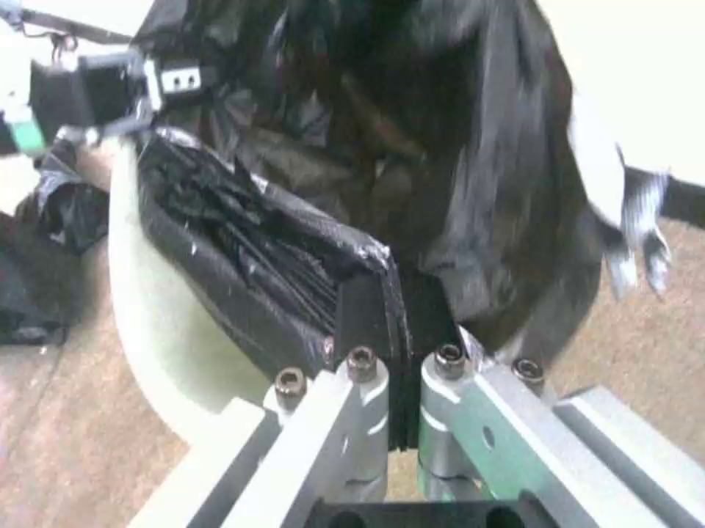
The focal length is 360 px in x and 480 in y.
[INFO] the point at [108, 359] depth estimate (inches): 27
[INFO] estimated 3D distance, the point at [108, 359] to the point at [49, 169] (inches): 14
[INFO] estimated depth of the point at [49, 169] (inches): 31
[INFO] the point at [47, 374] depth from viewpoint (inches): 28
